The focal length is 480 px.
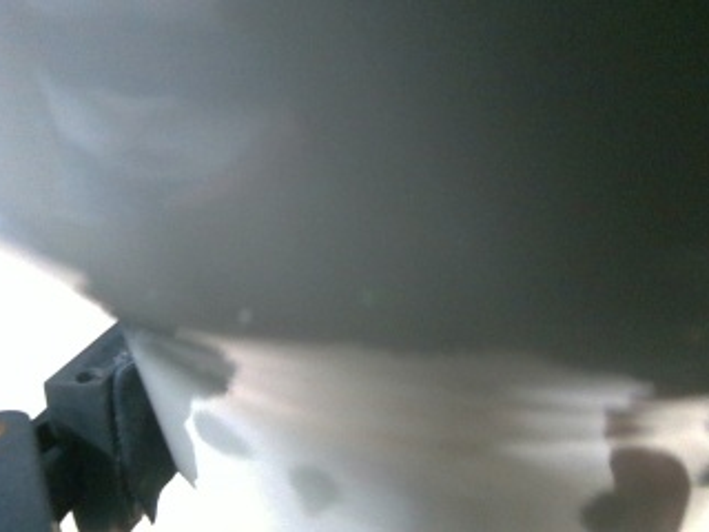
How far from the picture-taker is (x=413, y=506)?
69 millimetres

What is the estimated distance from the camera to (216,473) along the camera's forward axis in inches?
3.03

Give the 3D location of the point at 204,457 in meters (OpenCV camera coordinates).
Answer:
(-0.023, 0.030, 0.076)

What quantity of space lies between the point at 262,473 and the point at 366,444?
0.060 ft

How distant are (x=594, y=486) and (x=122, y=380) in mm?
69

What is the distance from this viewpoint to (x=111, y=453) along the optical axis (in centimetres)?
7.3

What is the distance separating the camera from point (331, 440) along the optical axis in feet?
0.217

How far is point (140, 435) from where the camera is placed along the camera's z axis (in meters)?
0.077

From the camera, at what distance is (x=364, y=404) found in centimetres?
6.1

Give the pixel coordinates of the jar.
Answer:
(408, 167)

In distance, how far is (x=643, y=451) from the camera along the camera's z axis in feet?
0.205

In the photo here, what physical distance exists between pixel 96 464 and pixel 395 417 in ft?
0.153

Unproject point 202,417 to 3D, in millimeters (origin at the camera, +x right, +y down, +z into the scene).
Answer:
(-22, 22, 71)

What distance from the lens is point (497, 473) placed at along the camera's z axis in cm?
6.4
